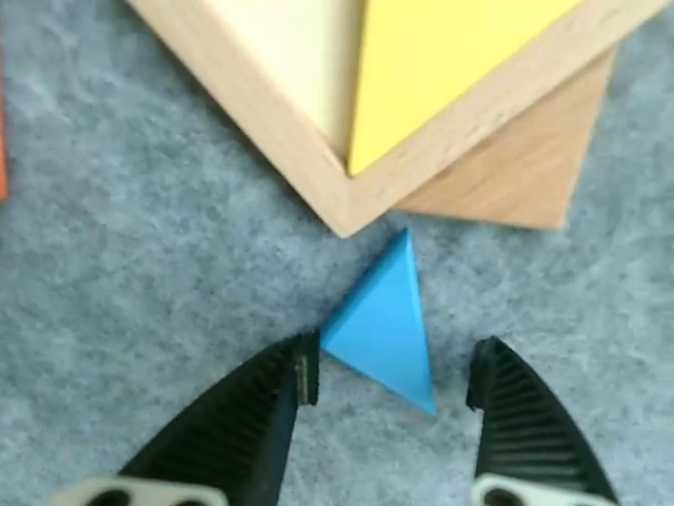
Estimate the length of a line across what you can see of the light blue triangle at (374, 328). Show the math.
True size ≈ 2.4 cm
Edge pixels: (320, 337), (422, 321)
Size in the image = √((422 - 320)² + (337 - 321)²) = 103 px
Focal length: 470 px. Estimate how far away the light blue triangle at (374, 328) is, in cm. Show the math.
Distance = focal length × true size / size in the image = 470 × 2.4 / 103 = 11.0 cm
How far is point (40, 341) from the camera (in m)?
0.12
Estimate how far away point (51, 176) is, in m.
0.10
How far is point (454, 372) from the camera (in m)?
0.12
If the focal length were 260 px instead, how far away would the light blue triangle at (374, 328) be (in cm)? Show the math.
Distance = focal length × true size / size in the image = 260 × 2.4 / 103 = 6.1 cm
